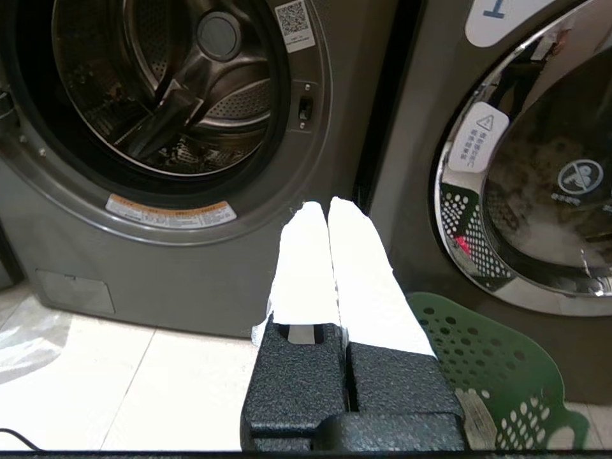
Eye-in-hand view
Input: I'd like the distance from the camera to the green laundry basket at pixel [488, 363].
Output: 29.5 inches
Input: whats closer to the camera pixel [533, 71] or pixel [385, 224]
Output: pixel [533, 71]
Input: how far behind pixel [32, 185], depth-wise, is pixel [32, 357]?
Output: 6.2 inches
